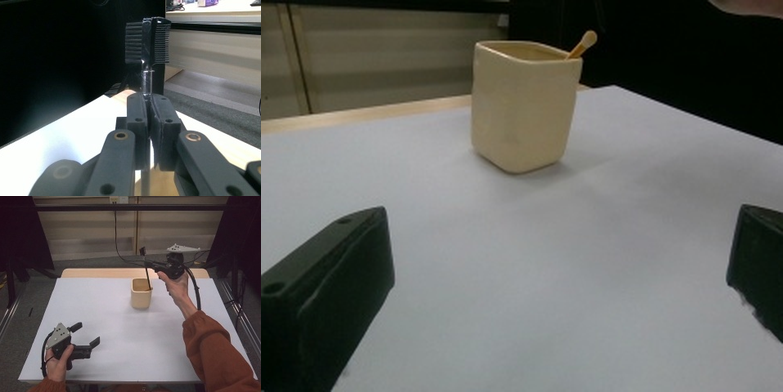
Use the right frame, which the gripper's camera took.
Q: To grasp the cream square cup at (x=521, y=105), what opening width is needed?
A: 9.8 cm.
